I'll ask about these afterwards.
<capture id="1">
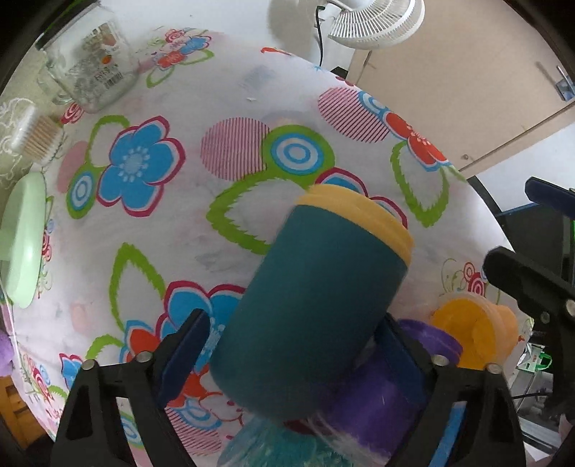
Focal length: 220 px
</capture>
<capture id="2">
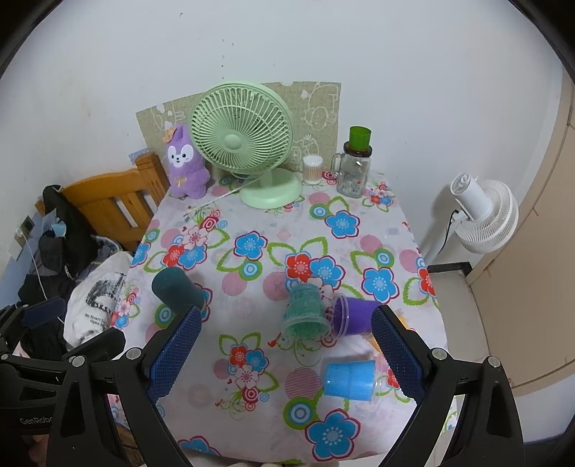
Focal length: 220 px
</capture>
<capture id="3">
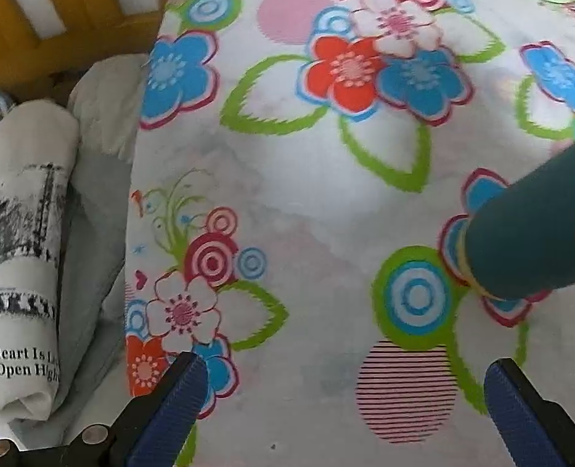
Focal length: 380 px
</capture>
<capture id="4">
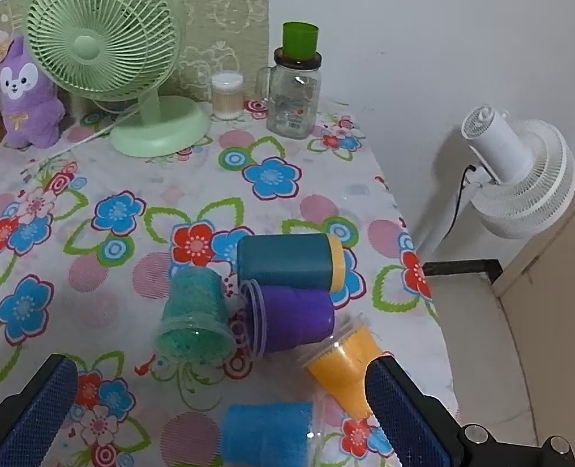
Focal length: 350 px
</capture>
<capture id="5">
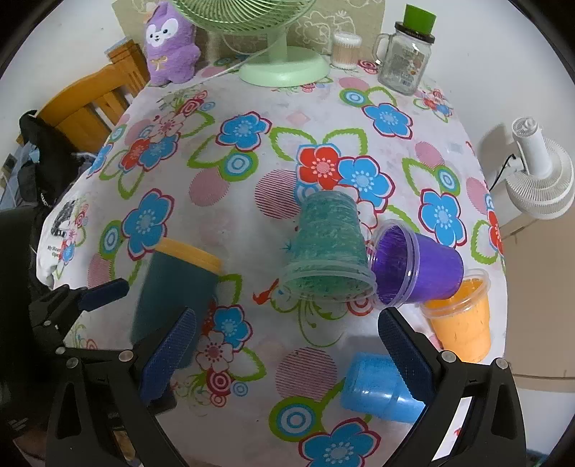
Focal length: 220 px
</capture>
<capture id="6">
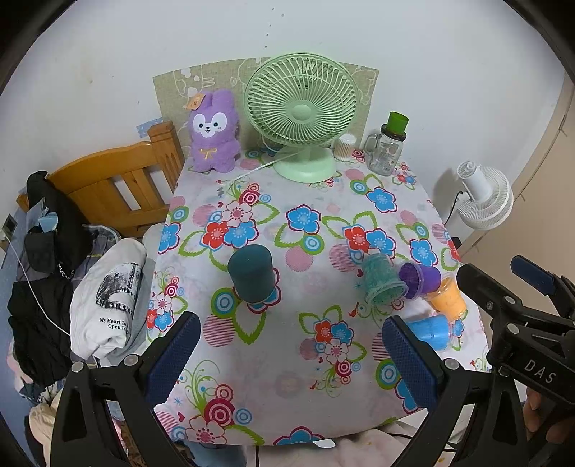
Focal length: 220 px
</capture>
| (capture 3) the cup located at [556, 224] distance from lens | 12 centimeters |
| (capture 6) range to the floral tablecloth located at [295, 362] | 32 centimeters |
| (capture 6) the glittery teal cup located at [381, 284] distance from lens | 33 centimeters |
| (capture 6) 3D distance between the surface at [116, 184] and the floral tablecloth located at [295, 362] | 82 centimeters |
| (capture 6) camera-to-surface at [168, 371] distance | 7 centimeters |
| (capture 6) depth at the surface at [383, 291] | 36 centimeters |
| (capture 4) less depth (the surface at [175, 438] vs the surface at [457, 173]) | The surface at [175, 438] |
